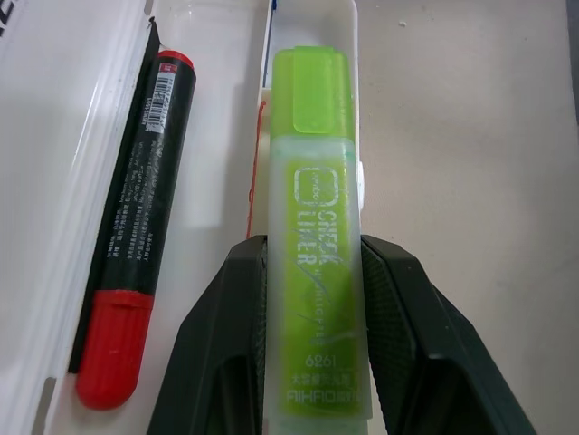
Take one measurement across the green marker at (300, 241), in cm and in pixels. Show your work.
Real size ≈ 2.3 cm
Opposite edges: (268, 241), (359, 241)
Apparent size = 359 - 268 = 91 px
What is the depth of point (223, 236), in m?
0.126
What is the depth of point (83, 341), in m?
0.110
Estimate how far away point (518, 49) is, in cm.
16.2
